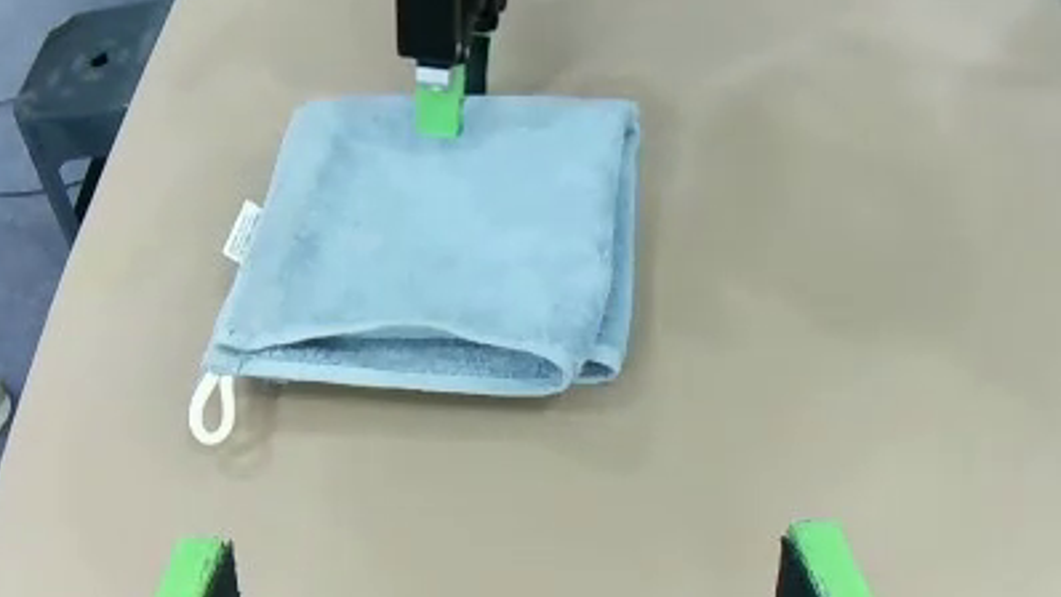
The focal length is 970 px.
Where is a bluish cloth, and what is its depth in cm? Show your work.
Position in the image: (425, 265)
Edges: (257, 233), (633, 252)
Apparent size = sqrt((633 - 257)^2 + (252 - 233)^2) = 376 px
Physical size: about 18.1 cm
Depth = focal length * physical size / apparent size = 970 * 18.1 / 376 = 46.7 cm
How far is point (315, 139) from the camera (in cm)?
49.9
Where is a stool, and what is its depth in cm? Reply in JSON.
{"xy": [70, 110], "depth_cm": 131.8}
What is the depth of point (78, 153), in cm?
137.0
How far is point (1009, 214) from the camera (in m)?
0.447
